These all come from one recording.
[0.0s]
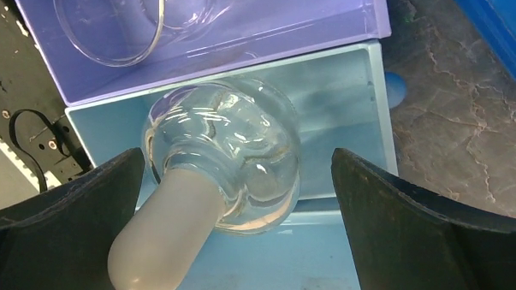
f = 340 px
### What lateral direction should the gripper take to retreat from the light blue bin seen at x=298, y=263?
left

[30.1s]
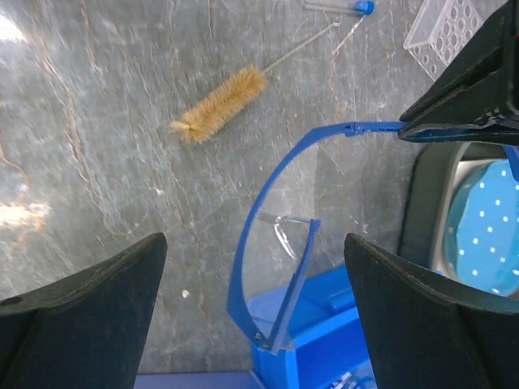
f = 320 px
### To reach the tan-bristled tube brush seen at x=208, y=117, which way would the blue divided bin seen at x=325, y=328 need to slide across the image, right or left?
left

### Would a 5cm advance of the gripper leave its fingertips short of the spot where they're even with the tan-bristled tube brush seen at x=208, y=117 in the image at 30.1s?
yep

